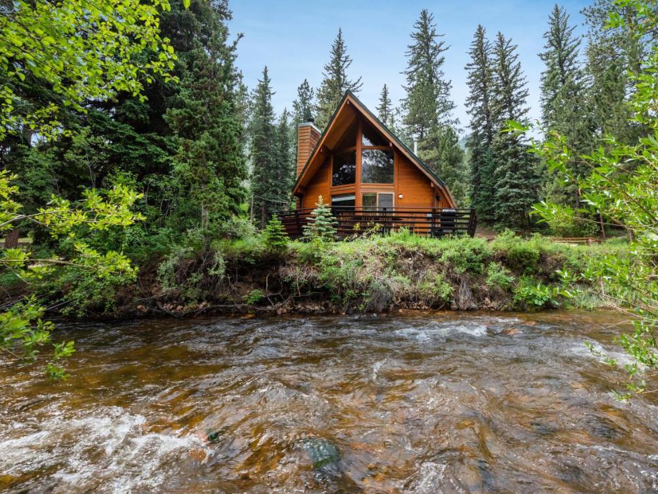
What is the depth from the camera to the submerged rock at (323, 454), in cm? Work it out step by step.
Edge pixels: (302, 448), (337, 448)
True span parallel to the image plane: about 31.2 cm
Span in the image = 337 - 302 = 35 px
Focal length: about 310 px
Distance = focal length * true span / span in the image = 310 * 31.2 / 35 = 276.3 cm
